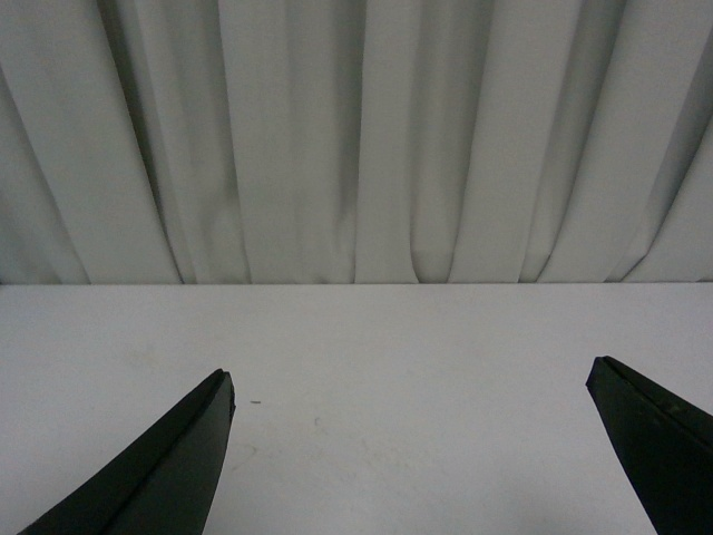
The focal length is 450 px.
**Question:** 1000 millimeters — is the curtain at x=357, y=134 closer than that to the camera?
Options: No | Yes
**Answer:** Yes

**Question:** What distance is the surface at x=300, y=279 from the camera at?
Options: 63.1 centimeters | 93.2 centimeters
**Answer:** 63.1 centimeters

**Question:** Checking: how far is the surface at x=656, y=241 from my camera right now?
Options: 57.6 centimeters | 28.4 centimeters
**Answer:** 57.6 centimeters

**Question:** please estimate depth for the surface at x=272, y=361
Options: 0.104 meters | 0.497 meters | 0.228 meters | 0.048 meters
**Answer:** 0.497 meters

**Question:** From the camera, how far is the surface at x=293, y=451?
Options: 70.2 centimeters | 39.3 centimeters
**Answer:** 39.3 centimeters

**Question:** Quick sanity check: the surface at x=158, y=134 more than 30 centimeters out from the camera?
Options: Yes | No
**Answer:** Yes

